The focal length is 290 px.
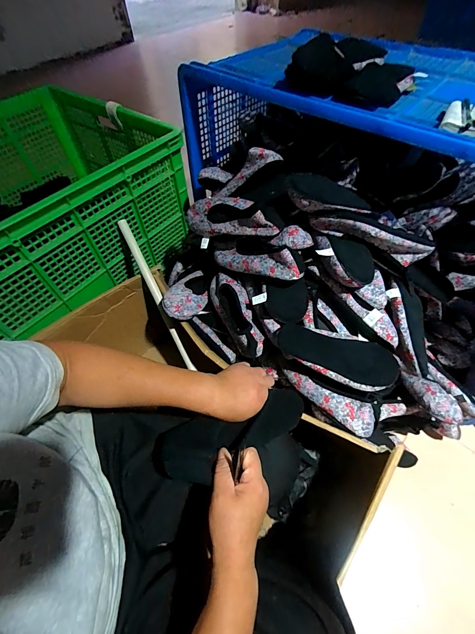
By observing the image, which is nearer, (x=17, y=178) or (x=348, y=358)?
(x=348, y=358)

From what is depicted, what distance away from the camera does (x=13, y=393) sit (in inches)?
11.45

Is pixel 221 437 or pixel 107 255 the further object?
pixel 107 255

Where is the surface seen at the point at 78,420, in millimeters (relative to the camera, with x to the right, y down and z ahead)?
(-253, 165, 463)

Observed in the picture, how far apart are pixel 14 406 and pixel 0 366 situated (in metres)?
0.043

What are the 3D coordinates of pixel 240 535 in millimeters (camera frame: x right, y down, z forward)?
(3, 238, 317)

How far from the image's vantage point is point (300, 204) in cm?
55.8

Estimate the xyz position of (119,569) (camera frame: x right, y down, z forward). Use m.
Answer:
(-0.144, 0.309, 0.357)

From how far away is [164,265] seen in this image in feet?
3.331

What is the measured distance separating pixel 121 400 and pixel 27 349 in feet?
0.414

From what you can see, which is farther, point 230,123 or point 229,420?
point 230,123

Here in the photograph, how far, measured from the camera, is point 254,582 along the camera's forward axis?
311 millimetres

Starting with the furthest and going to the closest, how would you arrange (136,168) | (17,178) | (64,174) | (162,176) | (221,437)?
(64,174) > (17,178) > (162,176) > (136,168) > (221,437)

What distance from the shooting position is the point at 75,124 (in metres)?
1.027

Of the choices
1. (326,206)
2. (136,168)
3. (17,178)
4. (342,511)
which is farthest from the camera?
(17,178)

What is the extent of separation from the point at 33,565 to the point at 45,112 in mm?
1337

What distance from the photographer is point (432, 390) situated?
665mm

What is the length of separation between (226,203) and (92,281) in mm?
427

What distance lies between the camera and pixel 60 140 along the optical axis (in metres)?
1.105

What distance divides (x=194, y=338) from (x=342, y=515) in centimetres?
52.1

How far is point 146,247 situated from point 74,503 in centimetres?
72.9

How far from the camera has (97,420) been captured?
0.471m

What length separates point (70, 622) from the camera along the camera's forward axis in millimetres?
269
